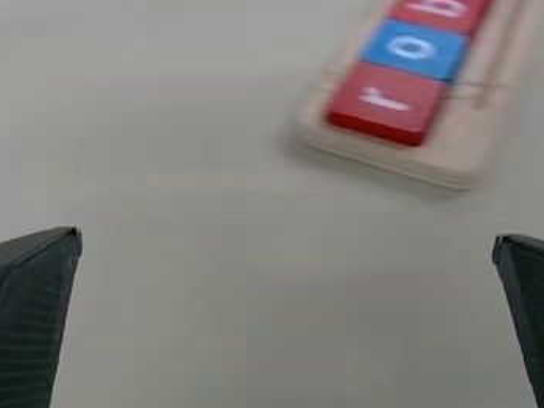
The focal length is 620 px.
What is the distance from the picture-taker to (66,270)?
96 mm

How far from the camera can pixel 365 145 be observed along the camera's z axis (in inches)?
8.57

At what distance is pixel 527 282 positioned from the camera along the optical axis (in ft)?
0.311

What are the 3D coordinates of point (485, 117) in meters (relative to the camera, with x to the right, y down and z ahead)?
(0.077, -0.031, 0.227)

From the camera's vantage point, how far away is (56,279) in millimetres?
91

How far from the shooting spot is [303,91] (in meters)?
0.243

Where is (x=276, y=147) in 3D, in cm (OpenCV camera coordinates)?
(0.1, -2.0, 22.1)

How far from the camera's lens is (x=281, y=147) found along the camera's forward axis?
0.221 metres

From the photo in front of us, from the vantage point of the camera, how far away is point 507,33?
266mm

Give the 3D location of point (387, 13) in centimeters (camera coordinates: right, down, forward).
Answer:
(5.1, -8.5, 27.8)

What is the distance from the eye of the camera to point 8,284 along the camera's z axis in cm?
7.1

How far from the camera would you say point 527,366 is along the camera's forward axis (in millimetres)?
97
